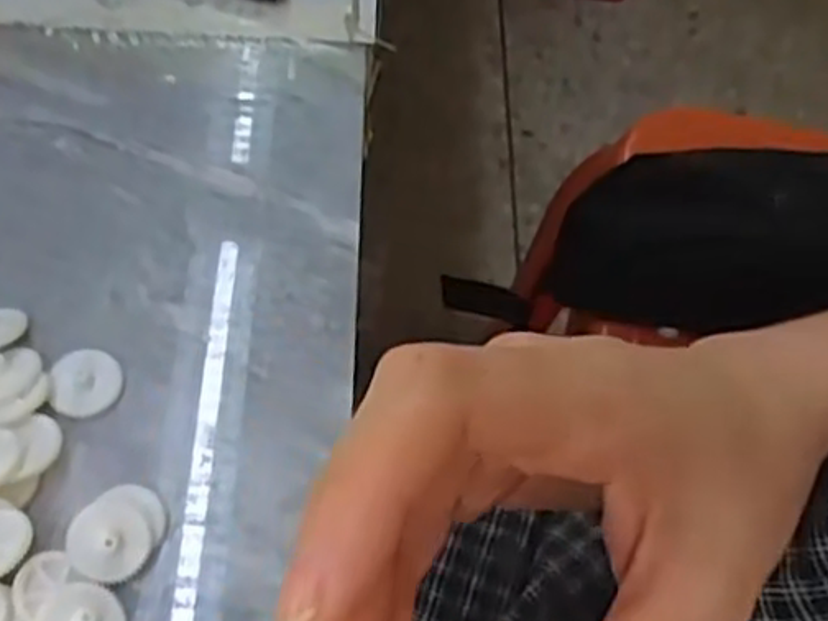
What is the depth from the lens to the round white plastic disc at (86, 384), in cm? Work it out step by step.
Edges: (49, 384), (123, 384)
Real span across the view ≈ 2.2 cm
Apparent span = 123 - 49 = 74 px
Focal length ≈ 980 px
Depth = focal length · real span / apparent span = 980 · 2.2 / 74 = 29.1 cm
